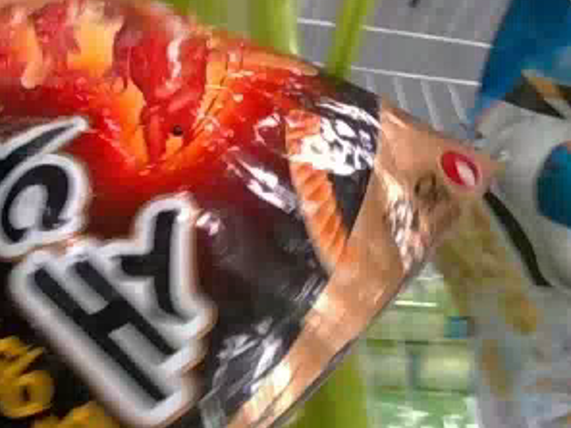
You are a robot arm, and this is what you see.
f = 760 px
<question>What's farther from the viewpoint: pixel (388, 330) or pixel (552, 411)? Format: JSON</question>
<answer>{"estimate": "pixel (388, 330)"}</answer>
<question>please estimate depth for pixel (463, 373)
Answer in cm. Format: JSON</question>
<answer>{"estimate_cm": 75.6}</answer>
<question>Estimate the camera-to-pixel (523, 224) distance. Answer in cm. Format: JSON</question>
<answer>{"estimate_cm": 44.7}</answer>
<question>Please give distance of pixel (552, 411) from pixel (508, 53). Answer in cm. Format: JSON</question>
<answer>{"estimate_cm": 21.8}</answer>
